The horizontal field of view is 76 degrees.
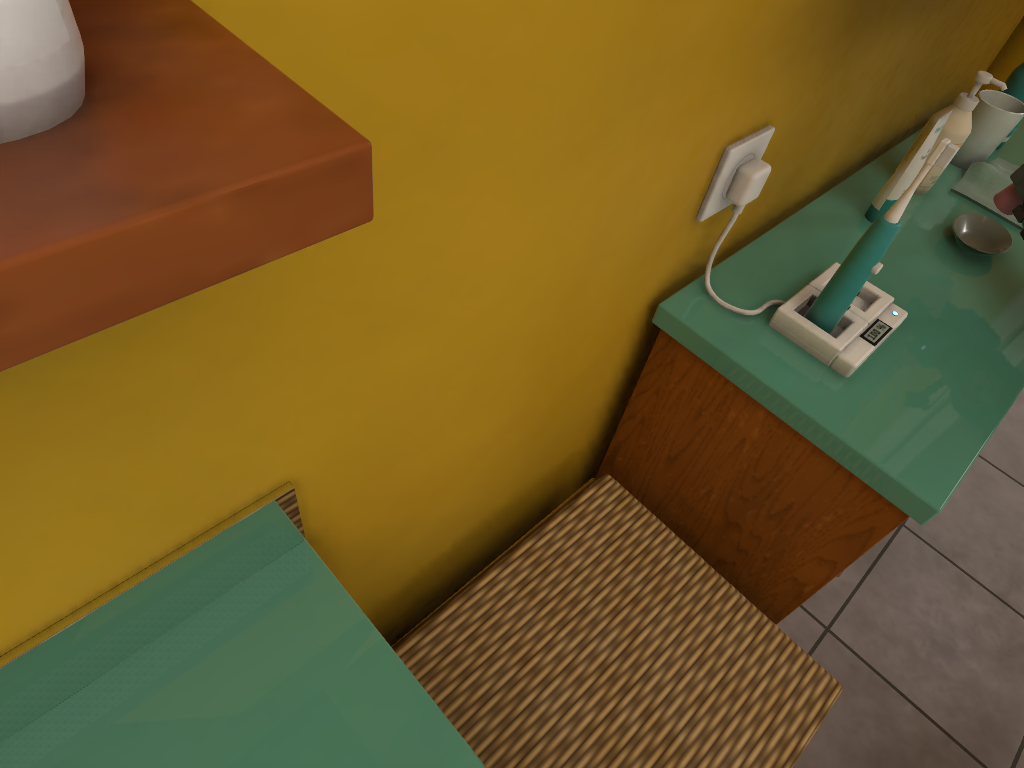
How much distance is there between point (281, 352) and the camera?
37.3cm

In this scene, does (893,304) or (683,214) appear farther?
(893,304)

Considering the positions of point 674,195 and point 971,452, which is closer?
point 674,195

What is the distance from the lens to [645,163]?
21.12 inches

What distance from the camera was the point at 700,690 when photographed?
28.90 inches

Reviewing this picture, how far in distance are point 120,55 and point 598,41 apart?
30.9 centimetres

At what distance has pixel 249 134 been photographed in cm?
14.1

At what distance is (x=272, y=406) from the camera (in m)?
0.398

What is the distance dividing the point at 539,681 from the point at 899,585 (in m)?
1.212

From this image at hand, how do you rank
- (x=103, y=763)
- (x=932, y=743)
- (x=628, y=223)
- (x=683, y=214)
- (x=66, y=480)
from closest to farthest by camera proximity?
(x=66, y=480) → (x=103, y=763) → (x=628, y=223) → (x=683, y=214) → (x=932, y=743)

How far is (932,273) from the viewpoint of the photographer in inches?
33.84

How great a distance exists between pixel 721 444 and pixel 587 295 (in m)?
0.292

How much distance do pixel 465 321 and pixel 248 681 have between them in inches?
11.53

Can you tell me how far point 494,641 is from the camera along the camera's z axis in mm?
737

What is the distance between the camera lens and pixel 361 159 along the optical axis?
5.80 inches

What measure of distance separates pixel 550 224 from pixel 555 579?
0.467 metres

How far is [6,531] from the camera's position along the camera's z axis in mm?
317

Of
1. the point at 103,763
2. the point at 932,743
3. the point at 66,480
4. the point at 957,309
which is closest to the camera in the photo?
the point at 66,480

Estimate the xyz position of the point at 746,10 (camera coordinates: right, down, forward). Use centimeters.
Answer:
(17.6, -28.1, 49.5)

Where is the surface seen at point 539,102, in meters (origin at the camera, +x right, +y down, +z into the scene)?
(0.016, -0.168, 0.393)

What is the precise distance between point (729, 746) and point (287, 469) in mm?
564

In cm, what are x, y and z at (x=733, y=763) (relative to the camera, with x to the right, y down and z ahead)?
(23.2, 39.8, 69.1)

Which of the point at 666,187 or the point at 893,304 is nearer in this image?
the point at 666,187
